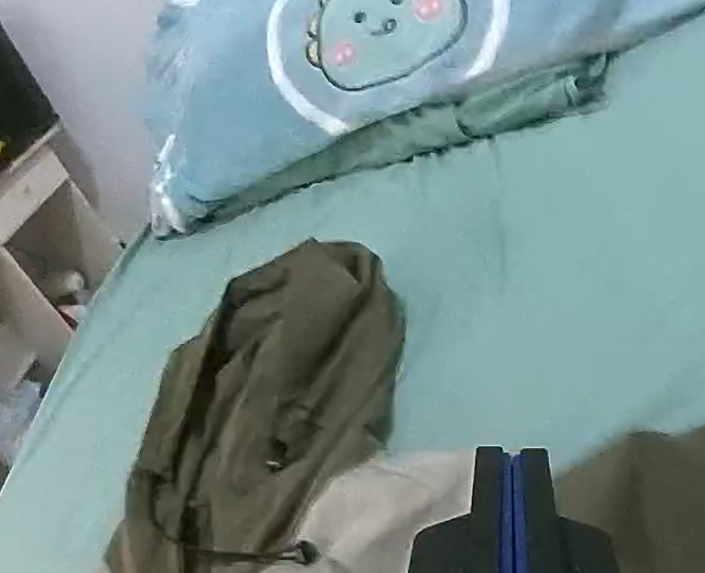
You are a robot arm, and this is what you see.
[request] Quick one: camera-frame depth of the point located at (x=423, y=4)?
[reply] roughly 704 millimeters
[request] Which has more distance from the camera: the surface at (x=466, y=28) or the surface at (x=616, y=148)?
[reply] the surface at (x=466, y=28)
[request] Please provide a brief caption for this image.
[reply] Gripper above clothing on a bed
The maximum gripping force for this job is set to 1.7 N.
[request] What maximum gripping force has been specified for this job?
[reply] 1.7 N
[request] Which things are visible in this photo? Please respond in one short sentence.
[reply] A dark olive and beige garment, a light green sheet, blue bedding with a smiling cartoon face, pale shelves and a black and blue gripper are visible.
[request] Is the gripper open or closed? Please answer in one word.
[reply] Closed
